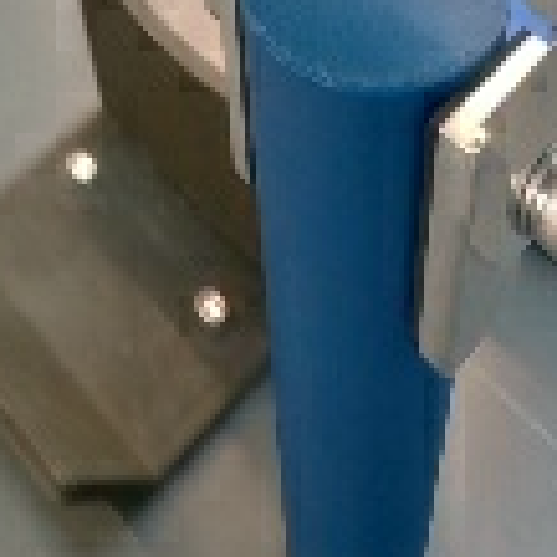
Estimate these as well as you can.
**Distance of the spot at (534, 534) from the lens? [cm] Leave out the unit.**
24.4

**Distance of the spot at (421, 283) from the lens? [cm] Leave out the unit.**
13.2

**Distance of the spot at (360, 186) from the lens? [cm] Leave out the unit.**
11.9

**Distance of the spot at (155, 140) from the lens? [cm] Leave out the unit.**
31.1

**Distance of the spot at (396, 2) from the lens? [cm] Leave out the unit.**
11.8

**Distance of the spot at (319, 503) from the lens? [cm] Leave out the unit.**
17.8

